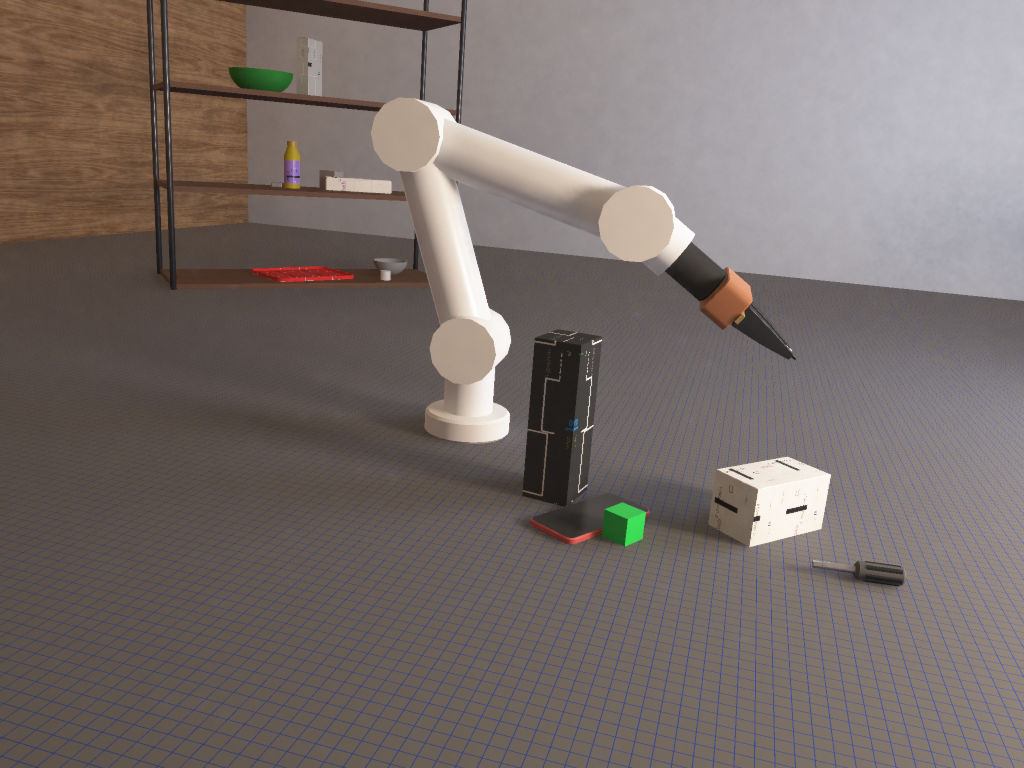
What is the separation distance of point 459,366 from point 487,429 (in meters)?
0.105

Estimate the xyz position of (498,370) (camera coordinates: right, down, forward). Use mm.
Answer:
(-28, -28, 1707)

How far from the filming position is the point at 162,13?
214.7 centimetres

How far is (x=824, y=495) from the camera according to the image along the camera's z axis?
1028 mm

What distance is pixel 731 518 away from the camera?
99.7 centimetres

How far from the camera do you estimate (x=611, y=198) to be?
3.667 ft

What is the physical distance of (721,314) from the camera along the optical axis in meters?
1.143

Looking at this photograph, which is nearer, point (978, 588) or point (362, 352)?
point (978, 588)

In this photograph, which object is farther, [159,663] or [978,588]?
[978,588]

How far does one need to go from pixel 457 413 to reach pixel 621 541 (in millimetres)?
402

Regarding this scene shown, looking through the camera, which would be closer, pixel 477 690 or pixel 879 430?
pixel 477 690

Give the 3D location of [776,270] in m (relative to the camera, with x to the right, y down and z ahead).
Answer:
(1.177, -0.505, 3.724)

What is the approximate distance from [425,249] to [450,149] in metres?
0.148

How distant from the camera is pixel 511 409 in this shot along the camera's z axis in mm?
1448

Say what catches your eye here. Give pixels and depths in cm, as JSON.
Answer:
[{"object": "box", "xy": [561, 416], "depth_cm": 102.9}, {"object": "screwdriver", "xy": [868, 571], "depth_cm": 90.4}]

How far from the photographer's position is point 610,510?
967mm

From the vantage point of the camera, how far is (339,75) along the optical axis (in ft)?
13.380

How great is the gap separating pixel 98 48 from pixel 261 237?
0.950 m
